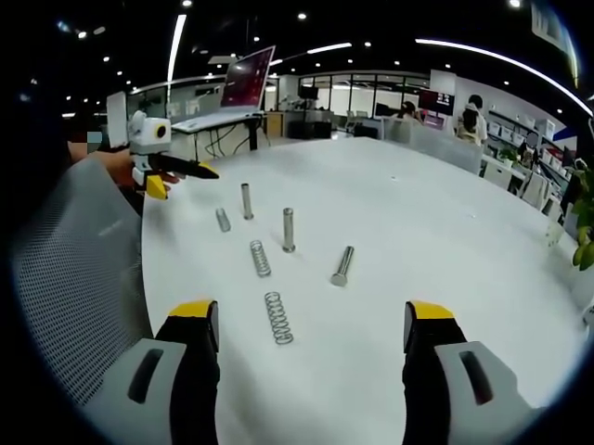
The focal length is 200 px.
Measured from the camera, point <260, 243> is 261 millimeters away.
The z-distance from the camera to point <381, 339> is 147 millimeters.
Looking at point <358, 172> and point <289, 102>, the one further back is point <289, 102>.
